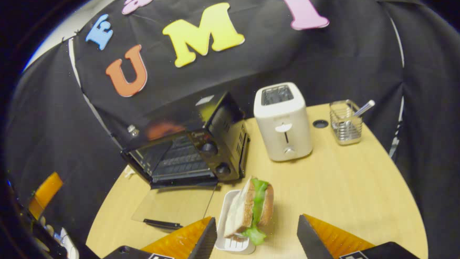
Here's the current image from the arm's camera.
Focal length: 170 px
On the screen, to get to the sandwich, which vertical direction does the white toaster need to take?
Down

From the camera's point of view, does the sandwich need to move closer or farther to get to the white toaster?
Farther

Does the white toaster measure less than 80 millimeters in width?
No

